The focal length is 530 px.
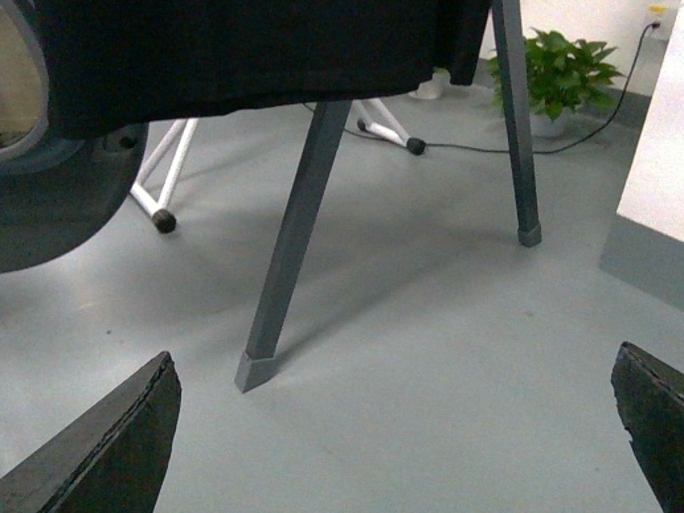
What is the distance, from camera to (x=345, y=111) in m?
0.611

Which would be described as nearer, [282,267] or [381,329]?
[282,267]

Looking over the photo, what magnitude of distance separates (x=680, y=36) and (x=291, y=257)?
65.7 cm

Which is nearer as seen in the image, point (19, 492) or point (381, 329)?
point (19, 492)

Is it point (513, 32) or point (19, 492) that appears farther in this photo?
point (513, 32)

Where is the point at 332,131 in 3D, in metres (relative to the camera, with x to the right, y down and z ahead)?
(-0.011, -0.147, 0.614)

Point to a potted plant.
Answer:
(558, 72)

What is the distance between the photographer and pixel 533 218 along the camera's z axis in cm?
106.6

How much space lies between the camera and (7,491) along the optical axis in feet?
0.219

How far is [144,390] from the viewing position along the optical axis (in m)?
0.086

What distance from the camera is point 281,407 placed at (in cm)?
74.4

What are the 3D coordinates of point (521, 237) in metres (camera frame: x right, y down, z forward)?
(0.382, -0.041, 1.117)

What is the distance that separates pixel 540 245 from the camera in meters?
1.118

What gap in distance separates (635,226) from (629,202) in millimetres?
214

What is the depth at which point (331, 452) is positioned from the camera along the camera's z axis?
2.246 feet

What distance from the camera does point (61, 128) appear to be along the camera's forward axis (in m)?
0.384

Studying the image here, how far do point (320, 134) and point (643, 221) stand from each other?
55.6 cm
